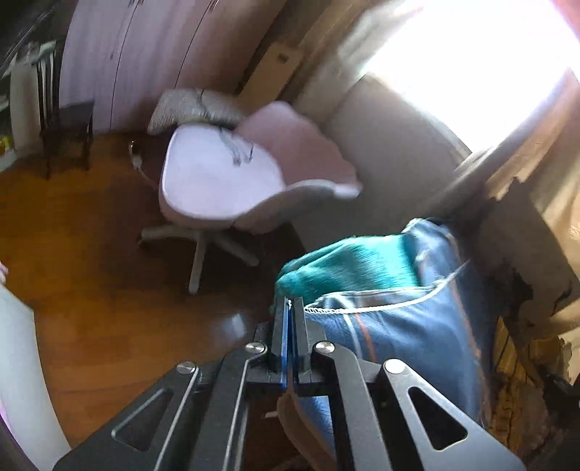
Q1. Checking: how far is the pink swivel chair seen at (220, 174) from the bunched teal cloth seen at (347, 265)? Report lengths in centimetres. Answer in JSON.
A1. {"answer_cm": 51.1}

Q2. Find the distance between the blue striped sheet seen at (406, 343) and the point at (369, 162). Report lengths in centimetres. Answer in JSON.
A2. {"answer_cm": 72.1}

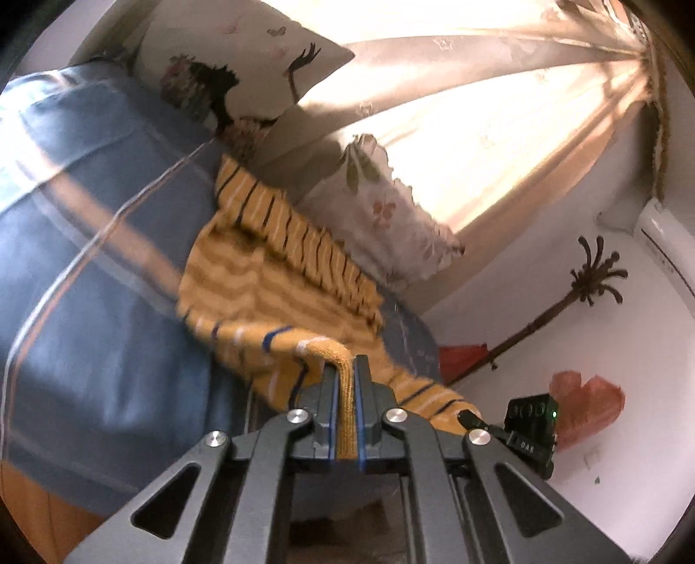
Q3. Checking: how far is the sunlit curtain seen at (499, 108) from the yellow striped sweater seen at (278, 277)? Report lengths in centimetres. Answer in JSON.
A3. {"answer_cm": 65.7}

Q4. Find the distance between the point at (555, 332) and the point at (331, 381). Report lengths in centimetres. Answer in JSON.
A4. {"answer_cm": 119.3}

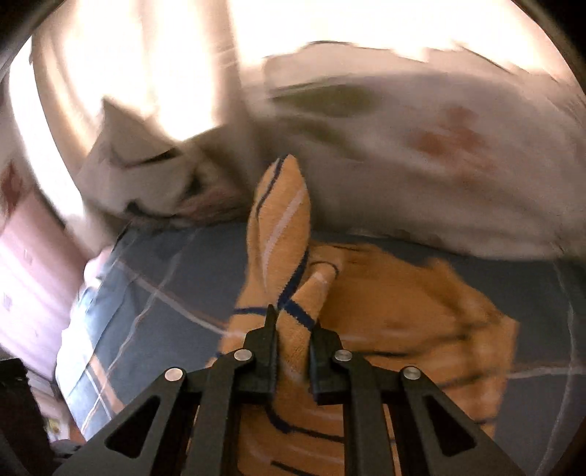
Q5. Checking: how far is the garment seen at (282, 227) from the point at (225, 116)? Report lengths in centimetres. Answer in JSON.
A5. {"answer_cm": 22.6}

Q6. Find the distance between the white blanket seen at (458, 190) and the point at (199, 119). Report lengths in centimetres. Answer in JSON.
A6. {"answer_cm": 33.7}

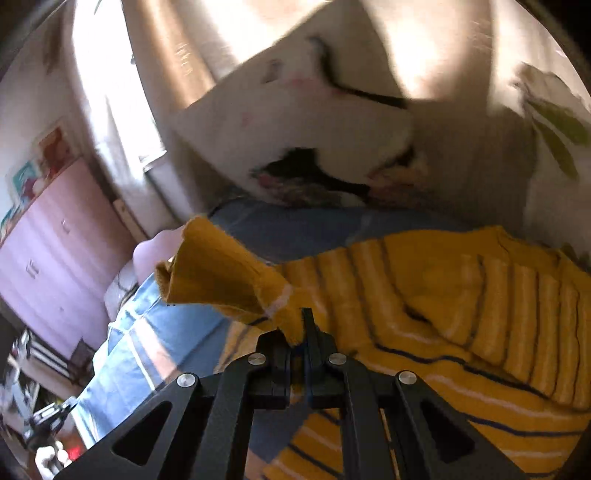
Q7. Checking: how far is the blue sheet seen at (154, 348) from the point at (210, 389)? Report lengths in centimetres. Answer in JSON.
A7. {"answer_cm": 26.8}

Q8. Find the distance between the yellow striped blanket seen at (461, 317) and the white pillow seen at (314, 121). Report lengths in centimetres. Answer in JSON.
A8. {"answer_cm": 23.9}

